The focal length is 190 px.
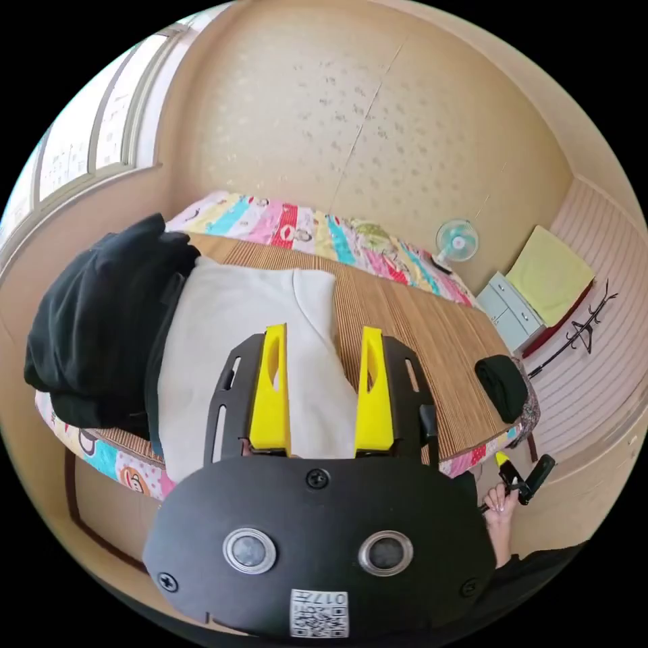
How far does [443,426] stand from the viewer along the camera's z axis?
17.18 inches

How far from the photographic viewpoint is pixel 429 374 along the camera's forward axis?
0.56m

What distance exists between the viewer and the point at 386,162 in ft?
3.28
